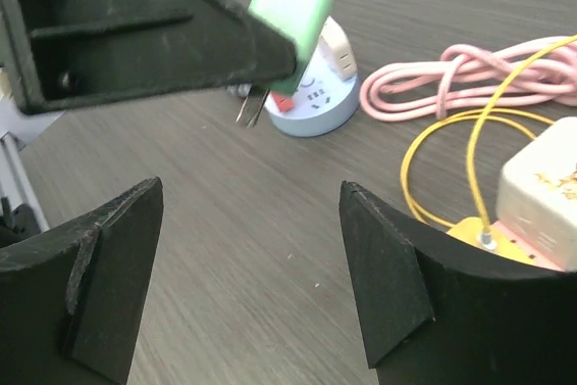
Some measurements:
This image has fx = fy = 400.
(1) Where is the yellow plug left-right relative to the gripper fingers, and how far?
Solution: 12.2 cm right
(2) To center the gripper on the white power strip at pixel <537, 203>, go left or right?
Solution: Right
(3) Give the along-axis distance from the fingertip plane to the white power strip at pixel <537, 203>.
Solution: Approximately 2.8 cm
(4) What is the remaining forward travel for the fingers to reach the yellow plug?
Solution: Approximately 2.4 cm
